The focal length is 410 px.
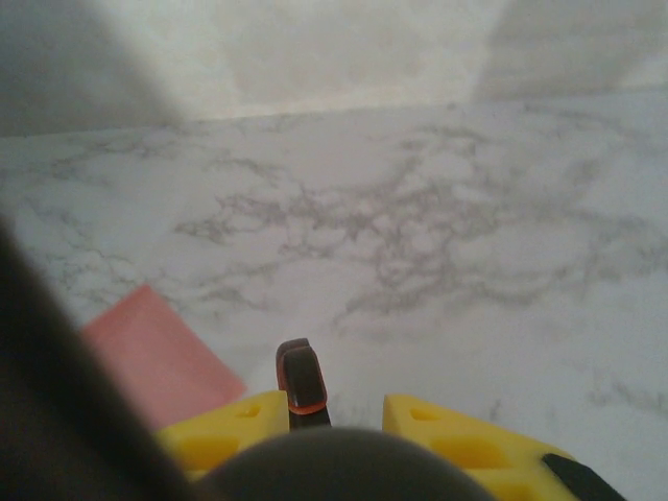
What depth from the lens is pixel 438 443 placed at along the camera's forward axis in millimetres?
69

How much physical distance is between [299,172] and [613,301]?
1.032ft

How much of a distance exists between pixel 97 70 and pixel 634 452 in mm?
598

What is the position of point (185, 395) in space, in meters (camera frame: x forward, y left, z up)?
(0.323, 0.117, -0.111)

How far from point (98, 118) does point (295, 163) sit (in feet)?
0.88

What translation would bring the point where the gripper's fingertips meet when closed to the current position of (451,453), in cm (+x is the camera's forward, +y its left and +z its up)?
(-2.3, -2.0, 0.2)

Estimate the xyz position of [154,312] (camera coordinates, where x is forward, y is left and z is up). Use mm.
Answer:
(365, 160, -52)

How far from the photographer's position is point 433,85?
46.4 centimetres

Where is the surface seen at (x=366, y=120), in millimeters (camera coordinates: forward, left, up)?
(479, -39, 156)

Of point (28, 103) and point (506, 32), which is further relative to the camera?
point (28, 103)

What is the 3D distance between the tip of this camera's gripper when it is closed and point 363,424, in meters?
0.23

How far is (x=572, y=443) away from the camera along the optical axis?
27.9 centimetres

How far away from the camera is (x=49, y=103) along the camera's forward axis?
489 millimetres

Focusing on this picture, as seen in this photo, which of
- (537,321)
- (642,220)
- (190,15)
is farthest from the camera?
(190,15)

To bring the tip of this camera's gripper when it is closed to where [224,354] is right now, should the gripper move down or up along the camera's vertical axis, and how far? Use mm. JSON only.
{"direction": "down", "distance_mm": 47}

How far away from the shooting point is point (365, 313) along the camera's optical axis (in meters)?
0.35

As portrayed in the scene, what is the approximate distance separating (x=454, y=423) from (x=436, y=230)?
0.33m

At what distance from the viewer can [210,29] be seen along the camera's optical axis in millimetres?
410

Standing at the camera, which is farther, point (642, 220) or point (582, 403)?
point (642, 220)

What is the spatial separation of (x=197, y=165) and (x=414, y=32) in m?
0.27

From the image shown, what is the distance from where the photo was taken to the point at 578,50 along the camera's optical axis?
1.398ft

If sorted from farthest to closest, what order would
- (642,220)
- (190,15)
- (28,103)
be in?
(28,103) > (190,15) > (642,220)

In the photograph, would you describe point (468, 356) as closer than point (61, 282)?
Yes

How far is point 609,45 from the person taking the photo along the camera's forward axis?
0.42 meters

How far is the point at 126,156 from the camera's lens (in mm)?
488

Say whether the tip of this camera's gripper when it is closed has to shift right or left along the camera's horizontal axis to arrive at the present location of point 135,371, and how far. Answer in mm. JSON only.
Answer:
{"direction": "left", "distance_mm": 164}
